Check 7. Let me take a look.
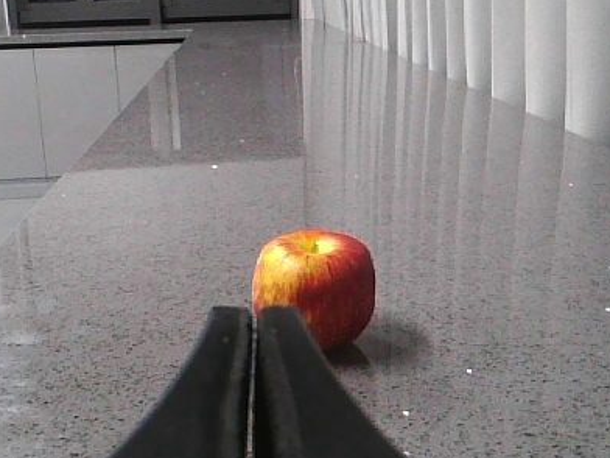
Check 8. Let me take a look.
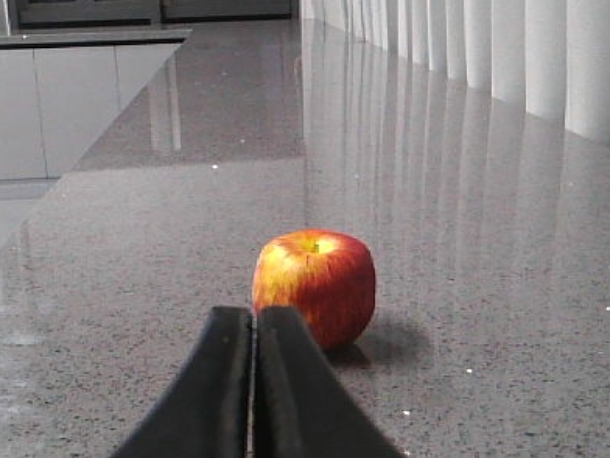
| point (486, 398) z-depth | 406 mm |
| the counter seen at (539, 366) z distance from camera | 437 mm |
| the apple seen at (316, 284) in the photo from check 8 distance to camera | 421 mm |
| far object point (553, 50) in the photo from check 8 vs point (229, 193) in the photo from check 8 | point (553, 50) in the photo from check 8 |
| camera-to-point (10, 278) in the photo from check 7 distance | 583 mm |
